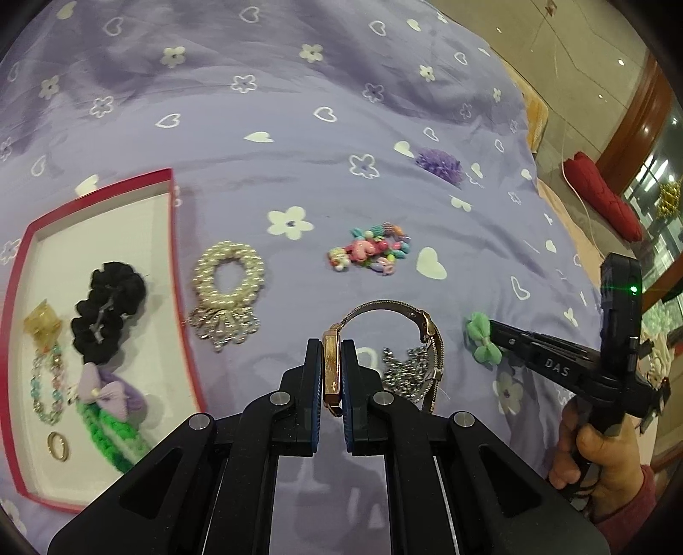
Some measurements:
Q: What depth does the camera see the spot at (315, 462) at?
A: 13.1 centimetres
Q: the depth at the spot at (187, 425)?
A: 6.2 centimetres
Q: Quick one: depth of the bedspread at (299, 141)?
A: 31.2 centimetres
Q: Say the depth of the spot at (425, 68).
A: 39.1 centimetres
